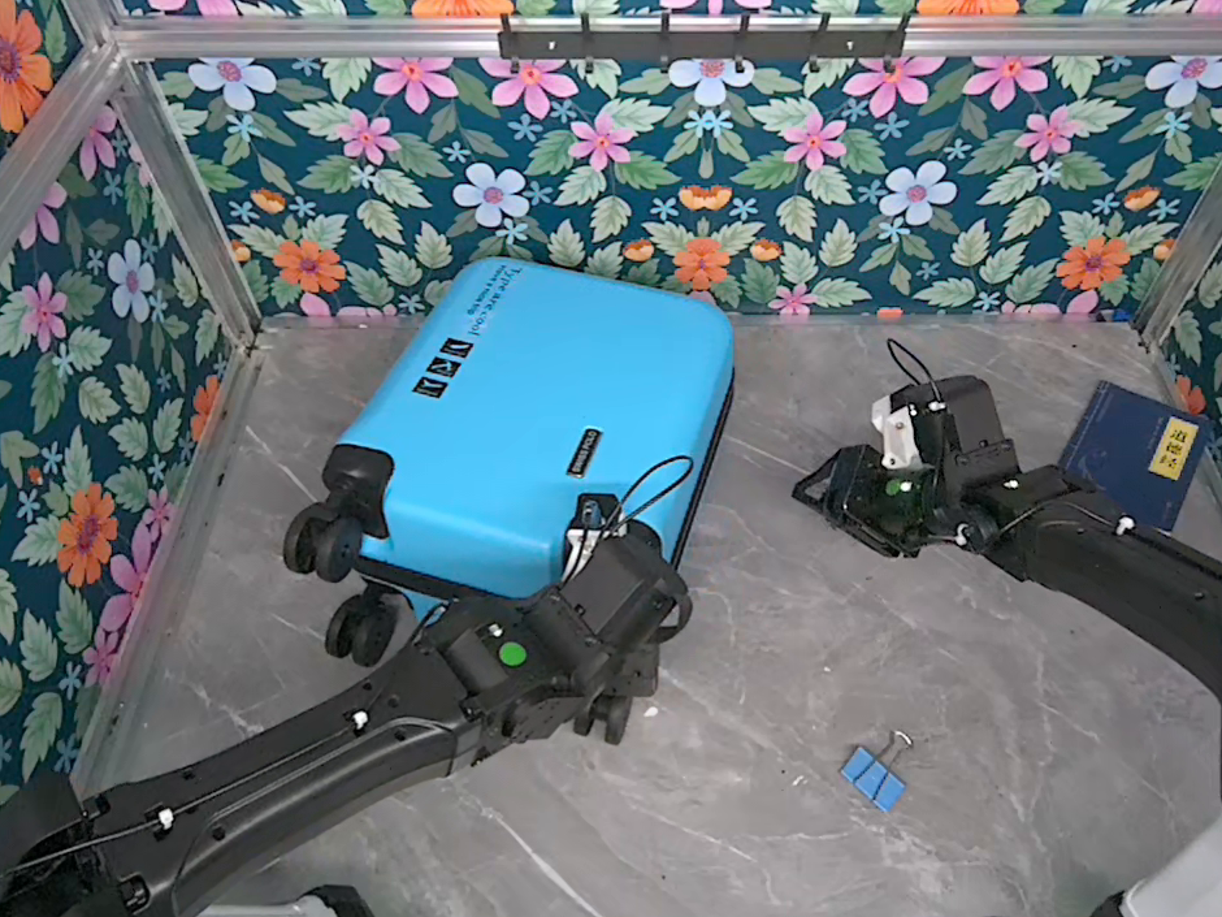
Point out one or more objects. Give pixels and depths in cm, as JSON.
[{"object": "blue binder clip", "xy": [876, 777], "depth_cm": 84.7}]
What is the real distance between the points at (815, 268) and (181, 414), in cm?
78.8
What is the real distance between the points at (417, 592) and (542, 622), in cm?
30.3
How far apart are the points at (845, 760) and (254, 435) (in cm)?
74.6
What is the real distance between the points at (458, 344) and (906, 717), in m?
0.557
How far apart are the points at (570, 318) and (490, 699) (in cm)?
49.3
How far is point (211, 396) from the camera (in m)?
1.204
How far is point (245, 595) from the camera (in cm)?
98.7
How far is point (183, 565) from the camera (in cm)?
103.7
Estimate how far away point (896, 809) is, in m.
0.844
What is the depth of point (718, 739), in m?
0.889
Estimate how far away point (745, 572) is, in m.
0.999
